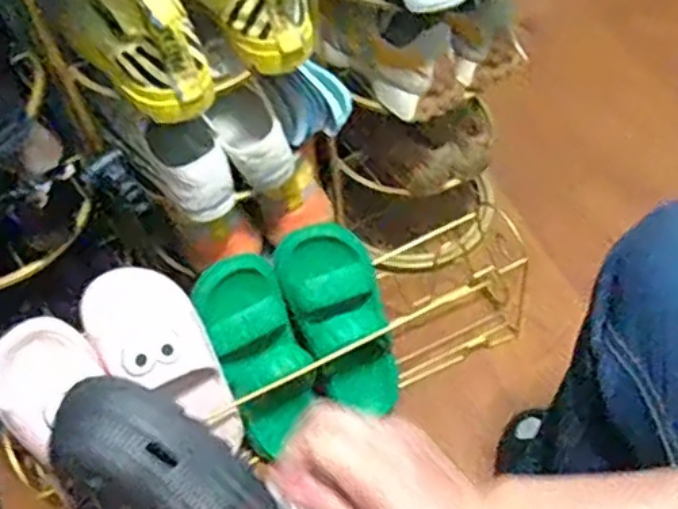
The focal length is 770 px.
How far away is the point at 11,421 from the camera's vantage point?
79.4cm

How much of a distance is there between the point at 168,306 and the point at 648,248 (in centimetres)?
49.6

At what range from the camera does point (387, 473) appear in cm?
41.0

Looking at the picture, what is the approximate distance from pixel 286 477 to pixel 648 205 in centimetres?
90.1

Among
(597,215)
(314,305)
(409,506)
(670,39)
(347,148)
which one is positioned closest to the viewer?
(409,506)

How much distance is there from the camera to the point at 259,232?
36.76 inches

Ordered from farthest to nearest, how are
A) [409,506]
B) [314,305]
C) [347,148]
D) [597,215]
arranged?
1. [597,215]
2. [347,148]
3. [314,305]
4. [409,506]

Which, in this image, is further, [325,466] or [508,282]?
[508,282]

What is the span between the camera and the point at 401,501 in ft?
1.336

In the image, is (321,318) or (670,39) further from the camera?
(670,39)

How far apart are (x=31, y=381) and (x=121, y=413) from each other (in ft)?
1.371

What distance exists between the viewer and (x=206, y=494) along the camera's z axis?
422 mm

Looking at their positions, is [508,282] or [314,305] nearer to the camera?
[314,305]

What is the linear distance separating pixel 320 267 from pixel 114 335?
0.803 feet

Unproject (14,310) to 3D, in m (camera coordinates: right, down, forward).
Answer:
(-0.383, 0.066, 0.928)

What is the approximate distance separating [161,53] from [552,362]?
68.4 centimetres

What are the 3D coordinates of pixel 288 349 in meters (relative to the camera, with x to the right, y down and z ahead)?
(-0.058, 0.111, 0.895)

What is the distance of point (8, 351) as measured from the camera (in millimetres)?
793

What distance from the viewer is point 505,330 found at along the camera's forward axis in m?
1.058

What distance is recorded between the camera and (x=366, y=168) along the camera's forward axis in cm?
102.5

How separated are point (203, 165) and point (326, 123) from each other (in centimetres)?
15.2

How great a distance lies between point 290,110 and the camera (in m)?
0.848

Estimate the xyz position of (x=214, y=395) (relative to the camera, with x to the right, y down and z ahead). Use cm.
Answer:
(-14.1, 16.1, 88.3)
